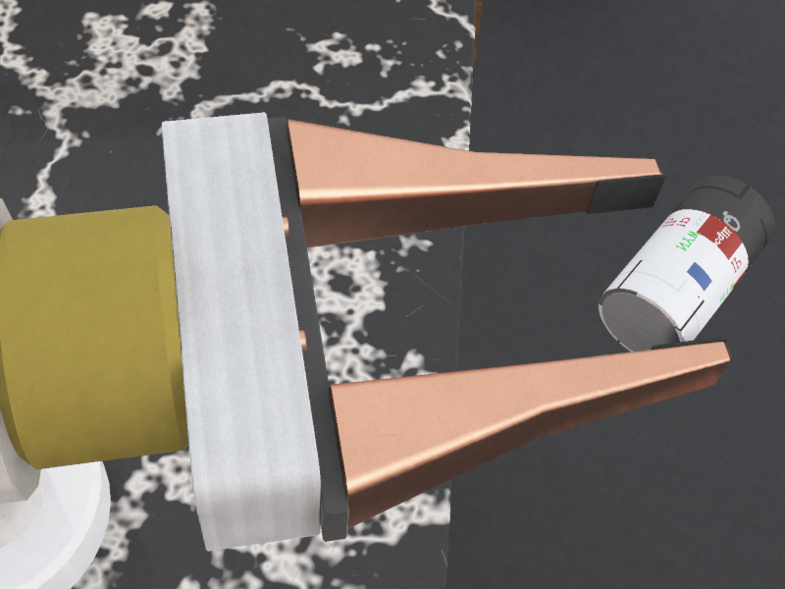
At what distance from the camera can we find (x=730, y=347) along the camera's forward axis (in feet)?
5.838

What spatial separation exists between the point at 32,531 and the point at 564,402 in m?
0.383

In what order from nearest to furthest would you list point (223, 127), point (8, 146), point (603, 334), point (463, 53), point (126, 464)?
point (223, 127), point (126, 464), point (8, 146), point (463, 53), point (603, 334)

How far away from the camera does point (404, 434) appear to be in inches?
10.28

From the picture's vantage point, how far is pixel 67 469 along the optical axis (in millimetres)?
588

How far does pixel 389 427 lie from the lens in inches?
10.30

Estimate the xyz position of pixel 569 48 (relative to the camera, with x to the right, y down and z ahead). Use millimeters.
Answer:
(342, -474, 2157)

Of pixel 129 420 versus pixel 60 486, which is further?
pixel 60 486

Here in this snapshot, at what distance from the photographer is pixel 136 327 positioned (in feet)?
0.835

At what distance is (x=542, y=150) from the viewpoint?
2.006 m

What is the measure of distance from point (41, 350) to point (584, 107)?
1903mm

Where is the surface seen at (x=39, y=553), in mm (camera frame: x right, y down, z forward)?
(-177, 130, 562)

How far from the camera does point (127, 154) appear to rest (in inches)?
29.87

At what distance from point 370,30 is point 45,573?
46.2 centimetres

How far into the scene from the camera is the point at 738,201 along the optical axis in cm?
30.3

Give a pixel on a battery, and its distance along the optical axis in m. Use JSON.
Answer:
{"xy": [688, 265], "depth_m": 0.291}

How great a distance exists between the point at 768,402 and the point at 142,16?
4.038 feet

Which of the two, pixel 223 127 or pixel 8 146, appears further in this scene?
pixel 8 146
